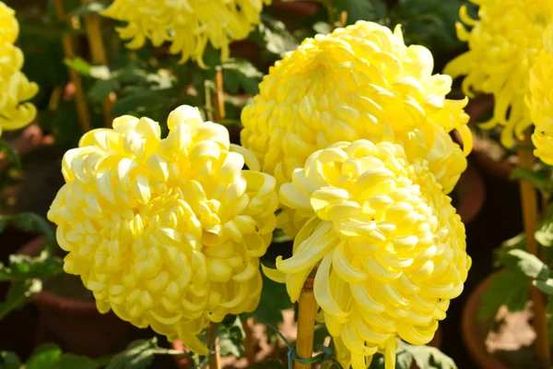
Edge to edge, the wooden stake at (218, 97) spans 11mm.
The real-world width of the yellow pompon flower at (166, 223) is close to 137mm.
